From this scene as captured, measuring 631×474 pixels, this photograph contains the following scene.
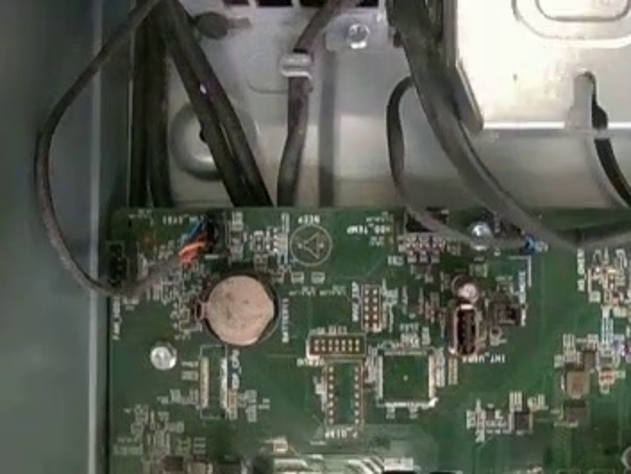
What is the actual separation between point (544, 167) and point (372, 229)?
0.198ft

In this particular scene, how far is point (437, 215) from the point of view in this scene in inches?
8.12

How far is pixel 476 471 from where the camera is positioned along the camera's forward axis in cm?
20.8

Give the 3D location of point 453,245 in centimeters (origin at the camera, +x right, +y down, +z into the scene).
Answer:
(4.1, 0.3, 21.1)

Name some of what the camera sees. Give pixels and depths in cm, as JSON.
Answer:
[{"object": "motherboard", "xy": [528, 390], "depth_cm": 20.7}]

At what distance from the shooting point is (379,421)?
211 mm

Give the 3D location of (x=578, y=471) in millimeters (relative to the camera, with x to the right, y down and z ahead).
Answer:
(78, 70, 205)

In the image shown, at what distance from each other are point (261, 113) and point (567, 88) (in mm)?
124

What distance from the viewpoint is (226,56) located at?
0.772 ft

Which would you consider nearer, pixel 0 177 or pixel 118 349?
pixel 0 177

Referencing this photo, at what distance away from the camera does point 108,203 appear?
8.55 inches

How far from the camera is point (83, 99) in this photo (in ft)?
0.664

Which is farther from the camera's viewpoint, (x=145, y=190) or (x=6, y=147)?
(x=145, y=190)

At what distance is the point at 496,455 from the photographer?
207 millimetres

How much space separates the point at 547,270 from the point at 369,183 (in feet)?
0.203

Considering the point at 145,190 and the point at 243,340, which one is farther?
the point at 145,190

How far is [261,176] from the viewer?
232 millimetres

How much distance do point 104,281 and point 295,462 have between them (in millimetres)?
77
